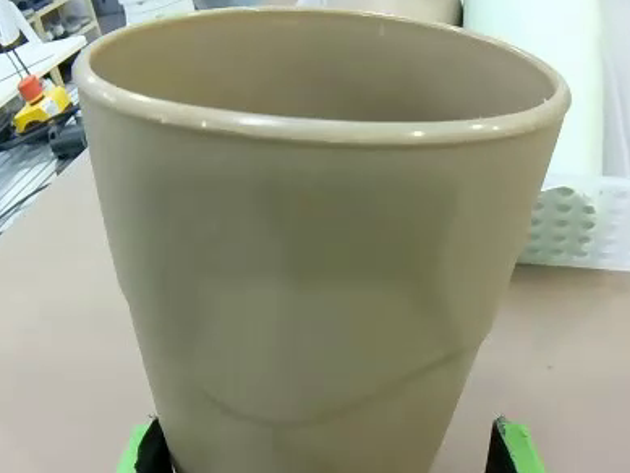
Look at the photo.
(1) the camera and pixel (x=404, y=143) more than 3 centimetres apart? Answer yes or no.
Solution: yes
(2) Estimate depth: pixel (x=368, y=141). I need it in cm.
Solution: 6.1 centimetres
(3) What's the distance to pixel (x=180, y=311) from the camera position in cm?
Solution: 8.5 centimetres
